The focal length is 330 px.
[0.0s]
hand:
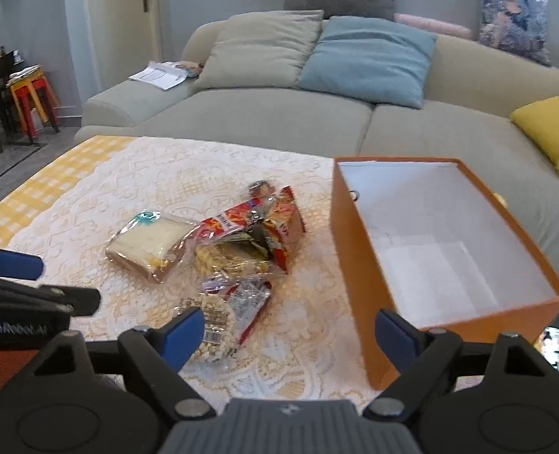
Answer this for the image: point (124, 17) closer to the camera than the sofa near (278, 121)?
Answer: No.
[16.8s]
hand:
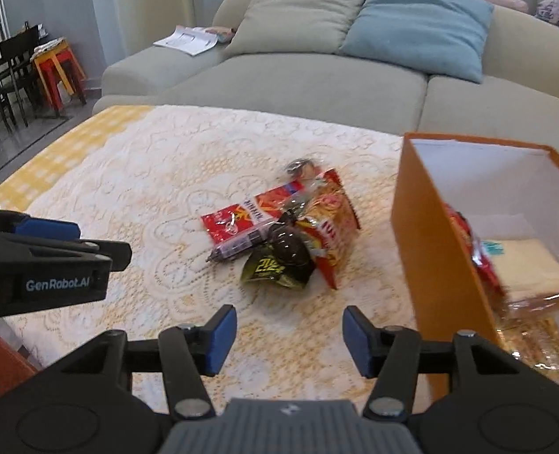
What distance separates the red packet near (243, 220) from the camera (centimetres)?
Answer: Approximately 38.9 cm.
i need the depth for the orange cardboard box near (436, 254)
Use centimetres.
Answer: Approximately 23.5 cm.
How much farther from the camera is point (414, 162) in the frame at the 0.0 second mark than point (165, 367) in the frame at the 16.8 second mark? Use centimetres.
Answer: 39.6 cm.
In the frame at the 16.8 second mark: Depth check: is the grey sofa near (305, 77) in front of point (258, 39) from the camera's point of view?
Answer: Yes.
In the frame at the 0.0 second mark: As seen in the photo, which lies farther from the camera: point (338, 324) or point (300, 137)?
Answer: Point (300, 137).
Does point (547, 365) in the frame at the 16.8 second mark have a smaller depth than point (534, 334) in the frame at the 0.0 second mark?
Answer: Yes.
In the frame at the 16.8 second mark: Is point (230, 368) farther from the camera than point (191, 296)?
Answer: No.
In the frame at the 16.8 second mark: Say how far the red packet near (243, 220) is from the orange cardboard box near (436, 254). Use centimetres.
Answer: Approximately 22.7 cm.
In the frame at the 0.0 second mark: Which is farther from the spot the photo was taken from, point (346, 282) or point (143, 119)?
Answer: Point (143, 119).
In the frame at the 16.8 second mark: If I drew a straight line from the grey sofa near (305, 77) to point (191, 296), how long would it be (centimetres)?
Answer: Approximately 66.6 cm.
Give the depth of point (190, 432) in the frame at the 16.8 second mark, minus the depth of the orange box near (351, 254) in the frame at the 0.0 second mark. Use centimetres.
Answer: -33.7 cm.
